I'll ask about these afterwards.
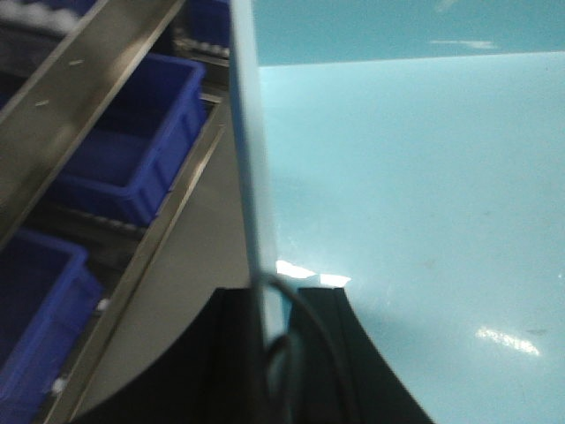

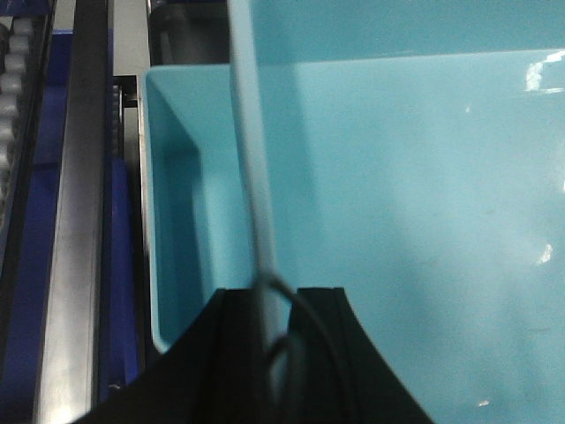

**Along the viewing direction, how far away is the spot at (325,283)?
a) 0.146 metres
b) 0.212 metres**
b

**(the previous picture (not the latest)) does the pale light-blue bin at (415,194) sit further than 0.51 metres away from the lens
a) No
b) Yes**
a

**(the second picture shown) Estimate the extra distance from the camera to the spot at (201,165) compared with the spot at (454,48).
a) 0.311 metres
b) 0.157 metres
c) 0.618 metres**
b

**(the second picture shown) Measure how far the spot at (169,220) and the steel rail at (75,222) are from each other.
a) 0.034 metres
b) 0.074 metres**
b

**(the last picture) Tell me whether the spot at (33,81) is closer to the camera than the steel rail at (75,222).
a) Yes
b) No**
b

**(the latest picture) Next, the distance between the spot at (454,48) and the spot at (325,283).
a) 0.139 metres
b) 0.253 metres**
a

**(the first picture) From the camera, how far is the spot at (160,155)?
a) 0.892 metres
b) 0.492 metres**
a

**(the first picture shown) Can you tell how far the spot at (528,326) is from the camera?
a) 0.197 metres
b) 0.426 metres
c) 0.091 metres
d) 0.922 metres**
a

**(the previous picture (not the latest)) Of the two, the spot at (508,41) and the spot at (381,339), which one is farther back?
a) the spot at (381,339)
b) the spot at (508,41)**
b

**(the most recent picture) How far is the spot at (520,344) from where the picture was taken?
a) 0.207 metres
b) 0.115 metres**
a

